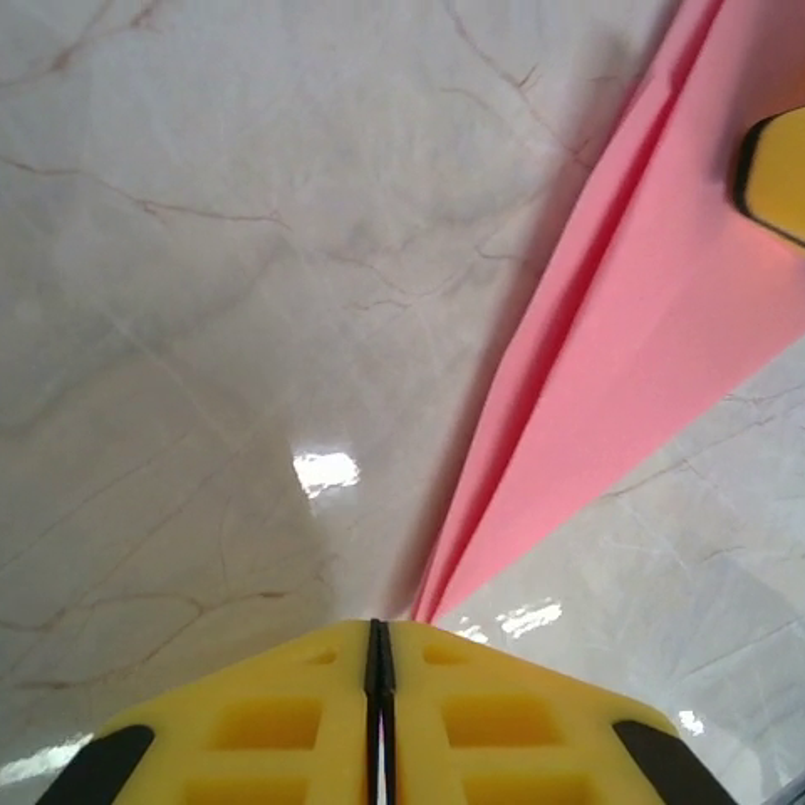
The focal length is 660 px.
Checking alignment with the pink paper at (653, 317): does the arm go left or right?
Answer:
right
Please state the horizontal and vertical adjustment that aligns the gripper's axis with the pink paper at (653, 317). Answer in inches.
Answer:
right 1.9 inches, up 1.4 inches
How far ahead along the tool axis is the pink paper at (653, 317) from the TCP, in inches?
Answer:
1.7 inches
